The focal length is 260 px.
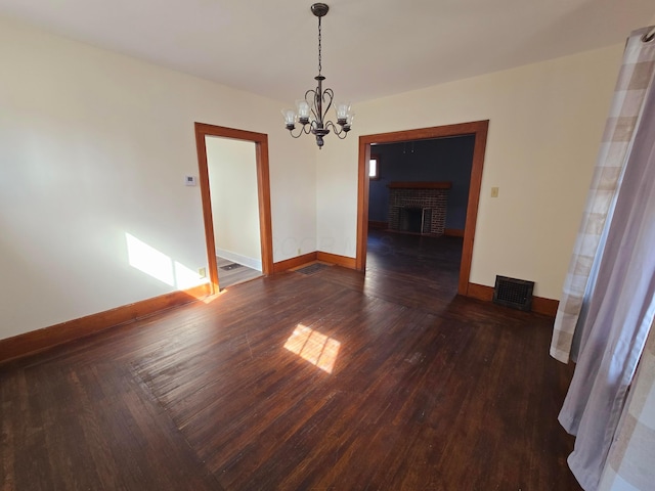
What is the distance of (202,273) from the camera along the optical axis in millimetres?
3295

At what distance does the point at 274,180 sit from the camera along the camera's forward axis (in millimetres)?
3971

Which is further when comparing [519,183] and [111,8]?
[519,183]

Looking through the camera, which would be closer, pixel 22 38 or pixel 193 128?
pixel 22 38

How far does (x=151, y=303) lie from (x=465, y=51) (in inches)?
158

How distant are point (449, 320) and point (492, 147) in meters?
1.99

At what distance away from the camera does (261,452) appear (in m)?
1.38

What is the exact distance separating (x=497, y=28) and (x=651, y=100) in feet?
4.25

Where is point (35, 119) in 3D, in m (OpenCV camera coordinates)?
(-2.32, -1.01, 2.06)

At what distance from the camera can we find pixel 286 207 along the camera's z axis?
13.8 feet

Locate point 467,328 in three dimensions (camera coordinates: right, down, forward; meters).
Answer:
(1.38, 0.82, 2.56)

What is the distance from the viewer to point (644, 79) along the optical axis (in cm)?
132

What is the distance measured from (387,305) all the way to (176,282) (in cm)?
250

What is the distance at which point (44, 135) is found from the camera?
2.11 meters

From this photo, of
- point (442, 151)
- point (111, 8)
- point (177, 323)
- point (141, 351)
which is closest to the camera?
point (111, 8)

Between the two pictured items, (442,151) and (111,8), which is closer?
(111,8)

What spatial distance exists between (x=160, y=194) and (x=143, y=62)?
49.9 inches

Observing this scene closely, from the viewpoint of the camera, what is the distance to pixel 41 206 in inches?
84.4

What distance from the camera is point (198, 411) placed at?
163cm

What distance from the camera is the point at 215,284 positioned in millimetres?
3424

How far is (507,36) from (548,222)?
1.80 metres

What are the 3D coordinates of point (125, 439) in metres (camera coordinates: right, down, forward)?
(-1.14, 1.09, 1.46)

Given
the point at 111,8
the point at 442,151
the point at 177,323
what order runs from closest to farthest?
1. the point at 111,8
2. the point at 177,323
3. the point at 442,151
